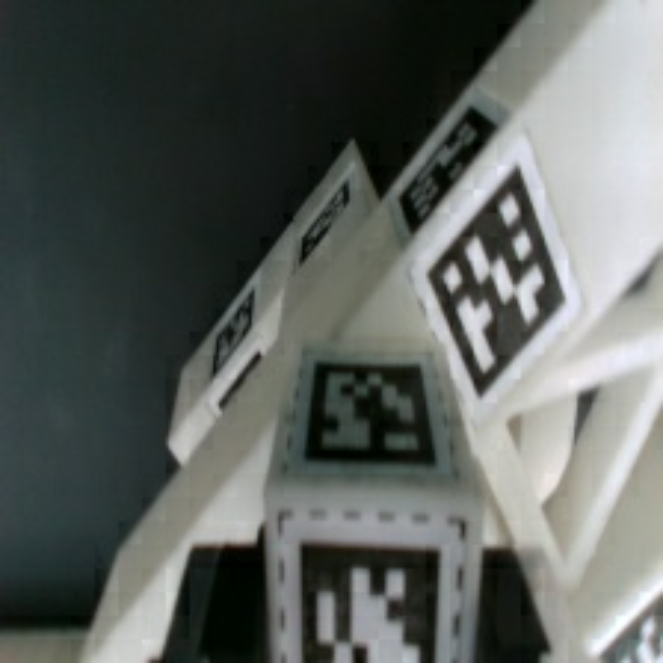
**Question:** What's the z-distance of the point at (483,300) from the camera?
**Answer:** Looking through the camera, the point at (483,300) is about 0.100 m away.

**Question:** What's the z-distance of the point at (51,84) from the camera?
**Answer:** Looking through the camera, the point at (51,84) is about 0.177 m away.

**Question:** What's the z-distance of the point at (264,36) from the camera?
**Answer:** Looking through the camera, the point at (264,36) is about 0.174 m away.

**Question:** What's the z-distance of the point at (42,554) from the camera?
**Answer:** Looking through the camera, the point at (42,554) is about 0.221 m away.

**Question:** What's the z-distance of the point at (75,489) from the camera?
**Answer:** Looking through the camera, the point at (75,489) is about 0.213 m away.

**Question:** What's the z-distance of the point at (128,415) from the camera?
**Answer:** Looking through the camera, the point at (128,415) is about 0.206 m away.

